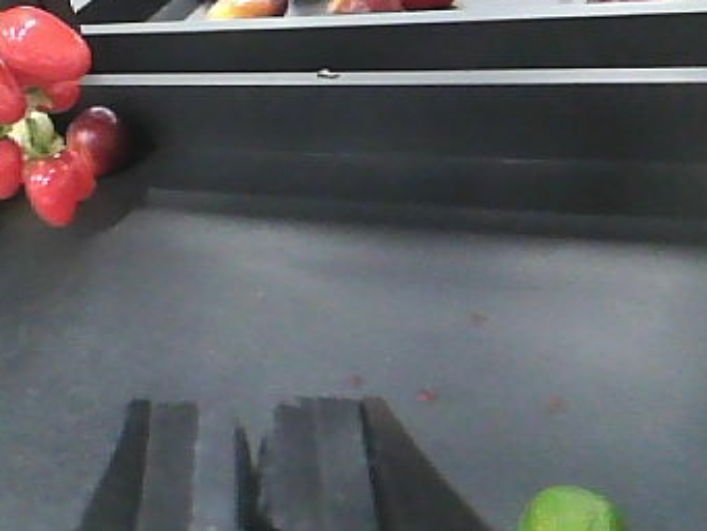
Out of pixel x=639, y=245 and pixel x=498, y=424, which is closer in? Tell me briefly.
That would be pixel x=498, y=424.
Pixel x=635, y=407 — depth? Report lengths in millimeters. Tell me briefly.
About 599 mm.
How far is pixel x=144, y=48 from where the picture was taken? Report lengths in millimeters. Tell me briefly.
Somewhere near 1054 mm.
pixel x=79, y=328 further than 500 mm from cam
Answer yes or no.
Yes
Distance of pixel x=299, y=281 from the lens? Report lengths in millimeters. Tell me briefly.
I'd say 756 mm.
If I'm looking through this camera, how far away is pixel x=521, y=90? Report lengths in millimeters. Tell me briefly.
About 807 mm.
